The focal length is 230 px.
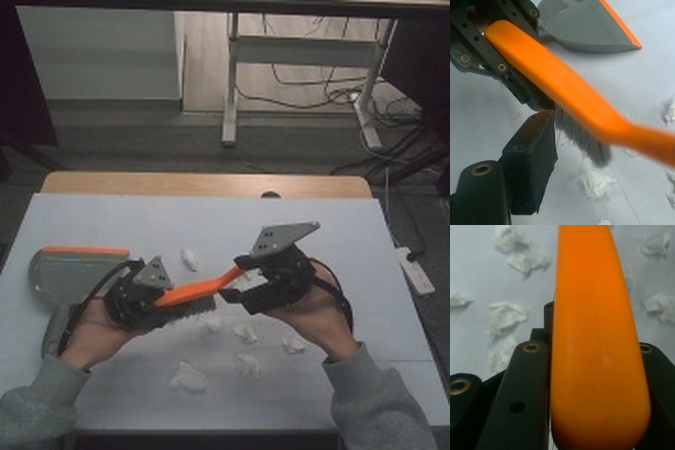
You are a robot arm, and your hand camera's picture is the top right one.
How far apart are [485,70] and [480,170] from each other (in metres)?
0.10

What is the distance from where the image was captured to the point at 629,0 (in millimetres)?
438

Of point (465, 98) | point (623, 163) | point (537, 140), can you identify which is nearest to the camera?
point (537, 140)

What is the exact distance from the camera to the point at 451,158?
28.4cm

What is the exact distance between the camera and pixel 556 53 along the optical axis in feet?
1.22

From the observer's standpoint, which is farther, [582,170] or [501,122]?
[501,122]

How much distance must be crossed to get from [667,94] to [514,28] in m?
0.23

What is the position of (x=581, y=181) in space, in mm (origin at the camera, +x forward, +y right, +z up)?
(248, 22, -76)

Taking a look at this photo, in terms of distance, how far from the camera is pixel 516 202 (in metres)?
0.07

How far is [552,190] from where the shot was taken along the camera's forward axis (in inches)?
9.73

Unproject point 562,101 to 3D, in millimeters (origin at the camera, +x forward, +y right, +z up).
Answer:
(142, 1, 7)

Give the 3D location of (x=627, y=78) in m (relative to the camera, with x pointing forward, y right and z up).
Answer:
(0.325, 0.096, 0.050)

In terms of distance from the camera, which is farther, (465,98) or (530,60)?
(465,98)

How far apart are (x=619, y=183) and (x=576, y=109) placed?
0.468ft

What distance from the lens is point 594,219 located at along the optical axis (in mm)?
224

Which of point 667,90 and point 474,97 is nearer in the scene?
point 667,90

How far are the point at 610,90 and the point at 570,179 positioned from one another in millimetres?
140

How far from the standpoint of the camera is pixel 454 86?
34.9 centimetres

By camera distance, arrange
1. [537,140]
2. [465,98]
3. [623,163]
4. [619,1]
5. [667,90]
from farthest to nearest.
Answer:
1. [619,1]
2. [465,98]
3. [667,90]
4. [623,163]
5. [537,140]

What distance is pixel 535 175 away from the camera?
7.5 centimetres

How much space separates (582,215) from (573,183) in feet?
0.11

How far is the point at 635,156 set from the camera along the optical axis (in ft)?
0.84

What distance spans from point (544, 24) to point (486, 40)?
26.7 centimetres
